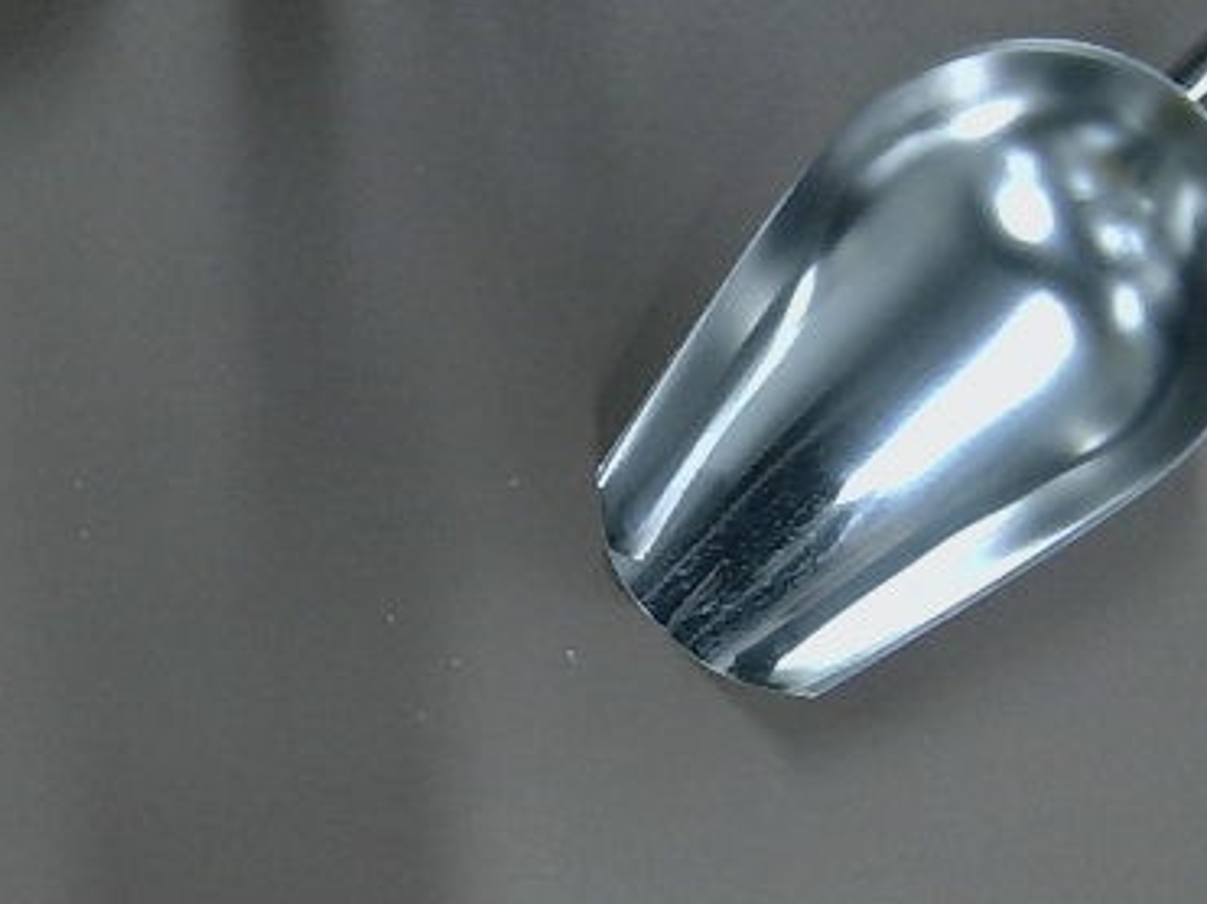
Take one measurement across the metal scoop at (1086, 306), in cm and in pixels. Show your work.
True size ≈ 9.4 cm
Edge pixels: (928, 69), (1186, 456)
Size in the image = √((1186 − 928)² + (456 − 69)²) = 465 px
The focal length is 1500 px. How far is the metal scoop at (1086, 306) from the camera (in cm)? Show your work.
Depth = focal length × true size / size in the image = 1500 × 9.4 / 465 = 30.3 cm
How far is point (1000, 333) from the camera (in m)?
0.319
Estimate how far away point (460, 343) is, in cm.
35.6
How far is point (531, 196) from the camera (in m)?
0.354
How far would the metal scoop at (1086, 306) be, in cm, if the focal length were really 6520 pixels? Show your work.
Depth = focal length × true size / size in the image = 6520 × 9.4 / 465 = 131.8 cm
